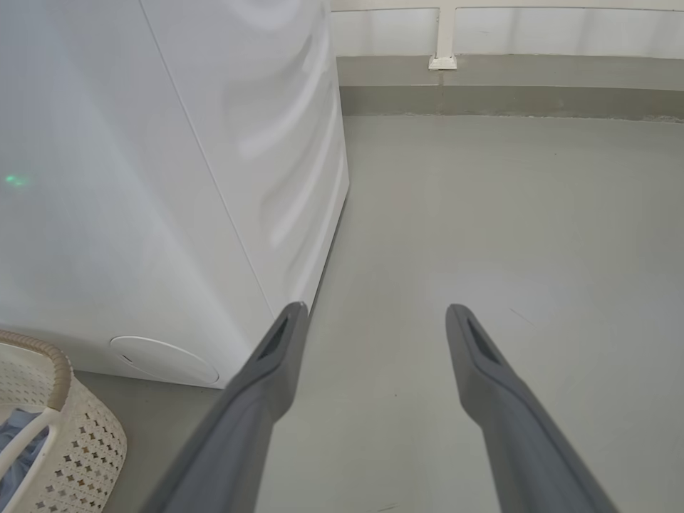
The z-distance from the camera to pixel (396, 58) is 36.1 in.
distance from pixel (9, 265) to the basket near (63, 370) is roughly 3.7 in
The distance from the camera to the white rail near (445, 34) is 31.3 in.
distance from pixel (268, 355) to the white rail near (445, 34) is roughly 36.8 in
Of the pair the basket near (63, 370) and pixel (194, 382), the one farther out is pixel (194, 382).
Along the camera's viewing axis, pixel (48, 479) is 10.4 in out.
From the lens, pixel (328, 432) is about 13.9 in away.
